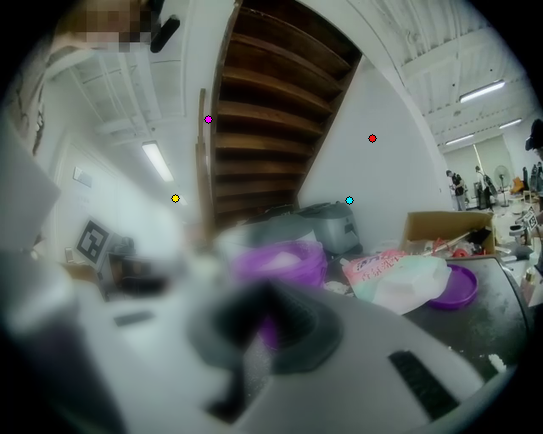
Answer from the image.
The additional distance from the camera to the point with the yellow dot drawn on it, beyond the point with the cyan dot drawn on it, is 241.5 cm.
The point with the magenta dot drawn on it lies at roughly 90.8 cm from the camera.
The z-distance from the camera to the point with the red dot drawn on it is 90.1 cm.
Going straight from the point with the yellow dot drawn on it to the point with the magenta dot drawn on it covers 386.5 cm.
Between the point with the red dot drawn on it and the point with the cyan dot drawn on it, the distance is 66.1 cm.
